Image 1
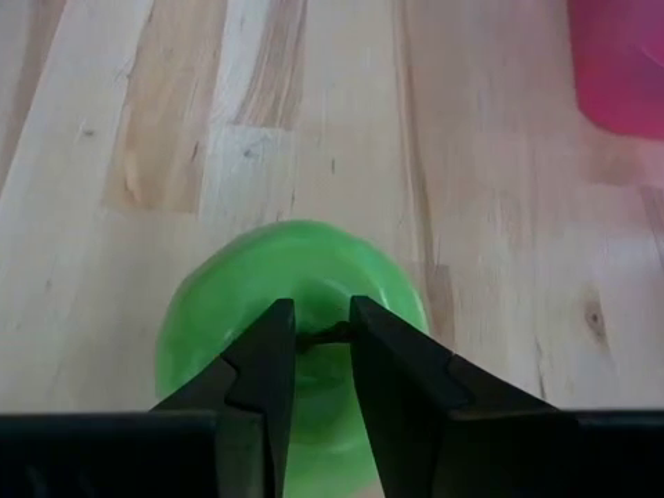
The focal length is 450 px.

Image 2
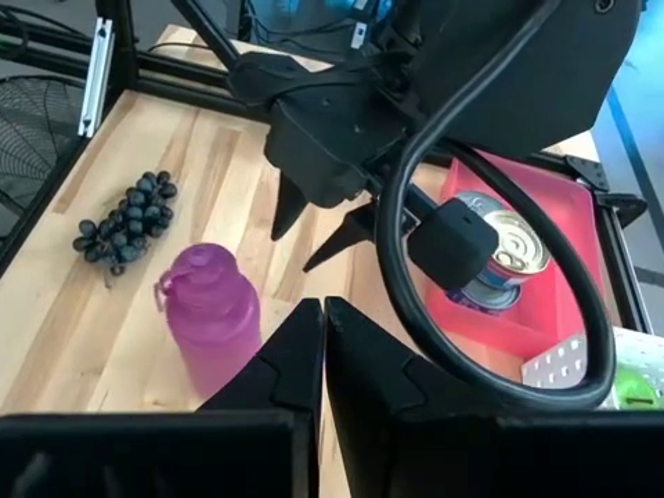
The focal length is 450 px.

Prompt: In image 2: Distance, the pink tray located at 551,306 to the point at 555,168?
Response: Looks like 0.257 m.

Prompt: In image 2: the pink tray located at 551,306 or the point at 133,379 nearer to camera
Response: The point at 133,379 is in front.

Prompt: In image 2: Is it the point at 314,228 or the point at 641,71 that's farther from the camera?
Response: The point at 641,71 is further away.

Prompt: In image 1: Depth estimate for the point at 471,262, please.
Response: I'd say 0.202 m.

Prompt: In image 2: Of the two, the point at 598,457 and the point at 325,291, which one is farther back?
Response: The farther one is the point at 325,291.

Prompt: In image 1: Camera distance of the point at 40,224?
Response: Approximately 0.180 m.

